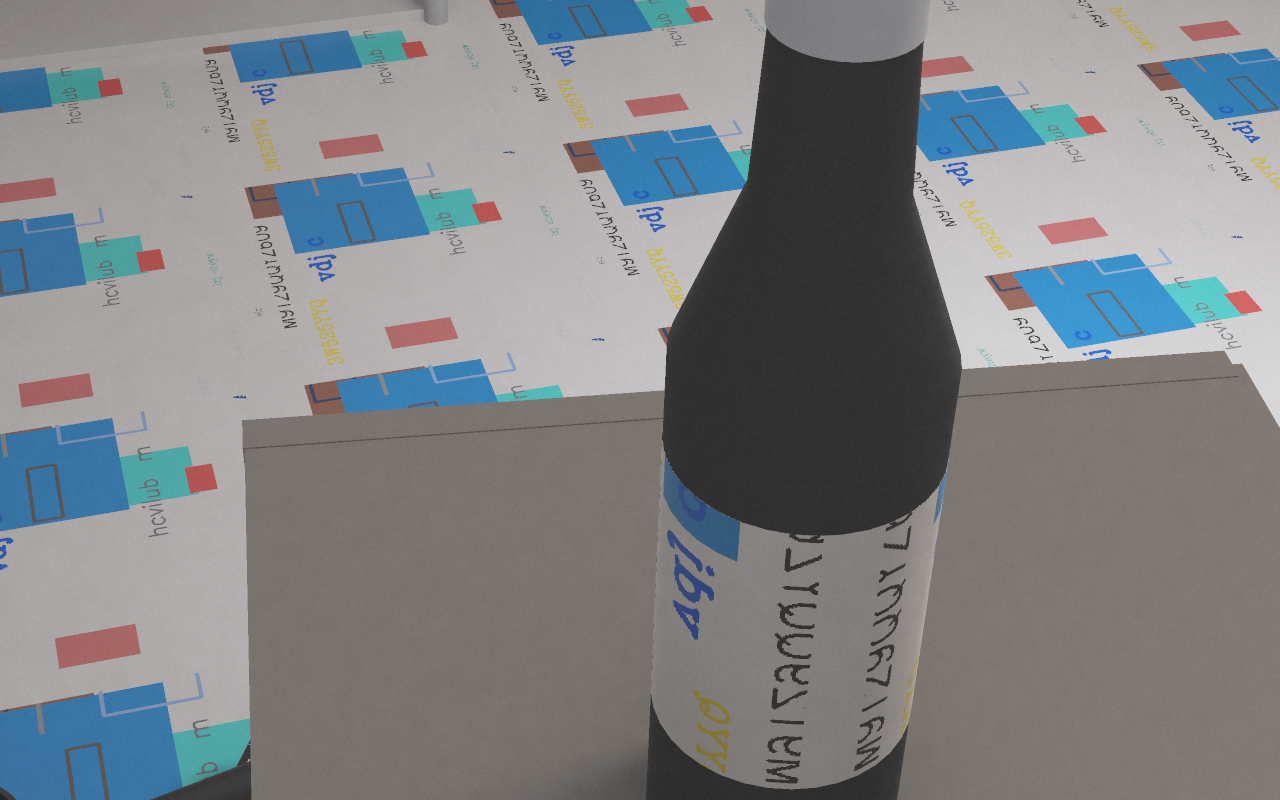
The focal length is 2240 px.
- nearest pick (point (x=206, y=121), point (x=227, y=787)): Point (x=227, y=787).
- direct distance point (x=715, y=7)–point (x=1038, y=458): 142.5 centimeters.
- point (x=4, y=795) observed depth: 115.2 centimeters.
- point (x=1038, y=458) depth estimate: 64.6 centimeters.
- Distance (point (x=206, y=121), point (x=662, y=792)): 141.3 centimeters.
